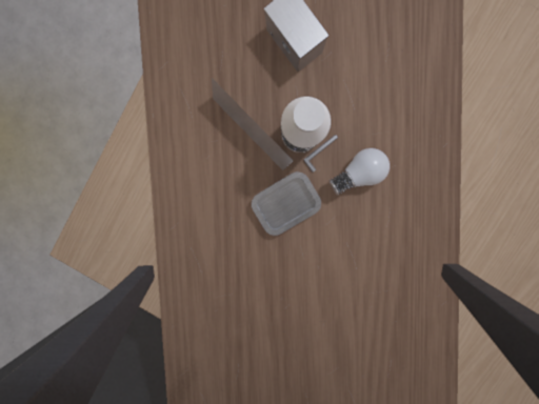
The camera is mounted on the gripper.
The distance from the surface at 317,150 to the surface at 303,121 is 15 centimetres.
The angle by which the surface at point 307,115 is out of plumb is 90°.
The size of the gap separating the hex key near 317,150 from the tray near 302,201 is 1 centimetre.
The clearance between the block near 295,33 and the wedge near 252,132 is 9 centimetres.
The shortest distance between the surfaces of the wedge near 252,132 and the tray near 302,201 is 1 centimetre.
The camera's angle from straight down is 6°.
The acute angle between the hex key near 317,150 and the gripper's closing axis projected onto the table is 38°.
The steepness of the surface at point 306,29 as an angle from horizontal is 0°.
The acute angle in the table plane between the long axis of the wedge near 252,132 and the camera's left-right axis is 45°.
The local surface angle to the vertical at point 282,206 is 90°.
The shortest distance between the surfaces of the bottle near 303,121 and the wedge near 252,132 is 1 centimetre.
